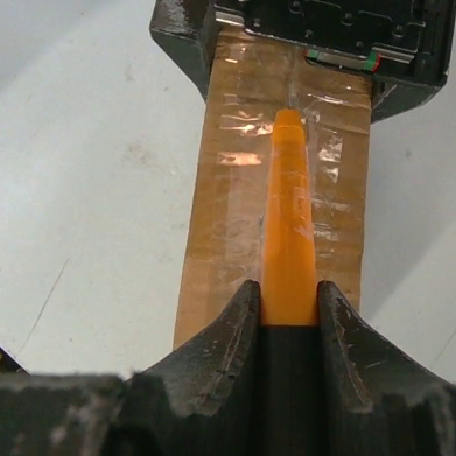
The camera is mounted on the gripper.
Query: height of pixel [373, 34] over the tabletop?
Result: Its height is 21.5 cm.
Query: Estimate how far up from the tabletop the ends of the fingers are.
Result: I'd estimate 23.8 cm.
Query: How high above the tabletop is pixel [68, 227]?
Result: It's 0.0 cm up.
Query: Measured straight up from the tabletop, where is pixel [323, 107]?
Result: Its height is 18.4 cm.
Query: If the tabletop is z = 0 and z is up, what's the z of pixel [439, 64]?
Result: Its height is 20.4 cm.
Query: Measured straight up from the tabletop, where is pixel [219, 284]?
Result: It's 17.4 cm up.
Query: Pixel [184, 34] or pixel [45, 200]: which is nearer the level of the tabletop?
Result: It's pixel [45, 200].
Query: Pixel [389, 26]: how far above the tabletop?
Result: It's 21.7 cm up.
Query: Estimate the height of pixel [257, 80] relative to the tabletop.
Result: It's 18.6 cm up.
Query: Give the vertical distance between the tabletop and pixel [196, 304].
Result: Its height is 17.0 cm.
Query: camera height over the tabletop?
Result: The camera is at 38.6 cm.
